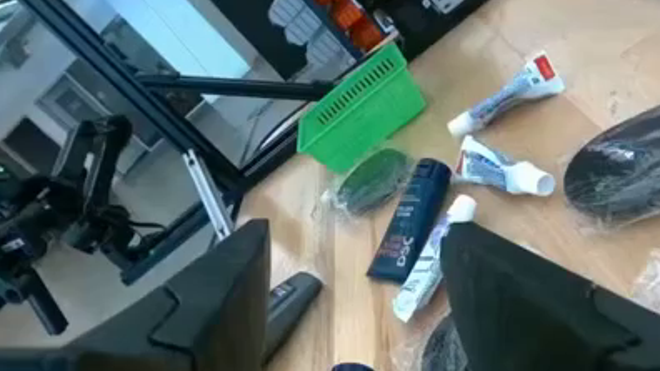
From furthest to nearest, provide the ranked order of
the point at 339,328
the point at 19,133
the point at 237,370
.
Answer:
the point at 19,133 → the point at 339,328 → the point at 237,370

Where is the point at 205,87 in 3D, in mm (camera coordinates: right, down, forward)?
(-178, -140, 754)

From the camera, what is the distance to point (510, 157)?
414 millimetres

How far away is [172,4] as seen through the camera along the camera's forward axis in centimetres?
415.0

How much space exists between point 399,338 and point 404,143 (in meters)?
0.250

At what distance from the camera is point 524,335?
0.078 metres

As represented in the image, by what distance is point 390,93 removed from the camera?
571 millimetres

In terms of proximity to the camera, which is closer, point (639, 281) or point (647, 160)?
point (639, 281)

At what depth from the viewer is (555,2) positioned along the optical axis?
1.790 ft

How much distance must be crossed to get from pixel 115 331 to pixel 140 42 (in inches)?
180.98

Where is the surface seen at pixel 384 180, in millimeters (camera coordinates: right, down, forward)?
(51, -6, 519)

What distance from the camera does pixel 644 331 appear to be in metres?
0.065

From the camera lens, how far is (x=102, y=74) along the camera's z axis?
0.730 metres

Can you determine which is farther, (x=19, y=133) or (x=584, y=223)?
(x=19, y=133)

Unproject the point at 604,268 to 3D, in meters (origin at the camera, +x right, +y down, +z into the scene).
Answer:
(0.142, 0.043, 0.289)

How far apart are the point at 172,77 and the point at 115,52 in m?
0.084

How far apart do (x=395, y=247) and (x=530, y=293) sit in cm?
34.0

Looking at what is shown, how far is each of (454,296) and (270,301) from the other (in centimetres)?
36.3

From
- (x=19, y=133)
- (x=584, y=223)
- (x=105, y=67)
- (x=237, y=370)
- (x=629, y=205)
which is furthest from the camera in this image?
(x=19, y=133)

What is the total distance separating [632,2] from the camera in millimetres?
444

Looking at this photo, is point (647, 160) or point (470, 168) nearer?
point (647, 160)

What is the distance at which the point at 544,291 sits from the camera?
75mm

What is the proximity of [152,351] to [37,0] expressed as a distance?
77.5 cm
